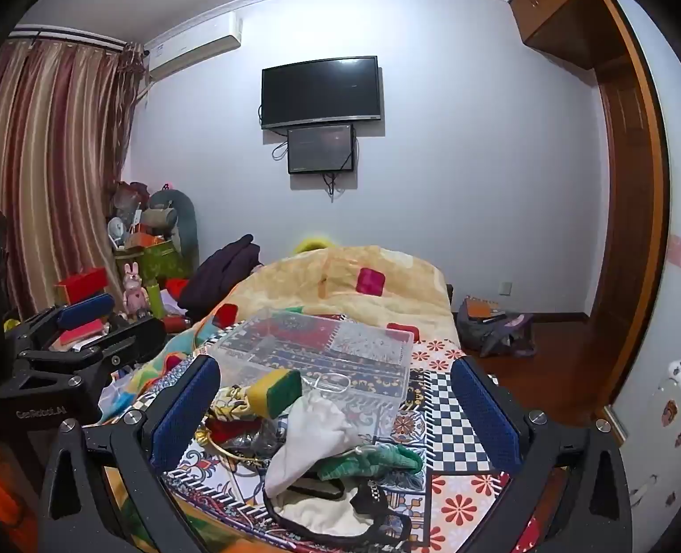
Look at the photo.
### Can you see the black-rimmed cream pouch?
yes

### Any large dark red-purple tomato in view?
no

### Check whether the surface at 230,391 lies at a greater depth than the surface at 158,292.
no

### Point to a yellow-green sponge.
274,390

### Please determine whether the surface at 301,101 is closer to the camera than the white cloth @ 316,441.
no

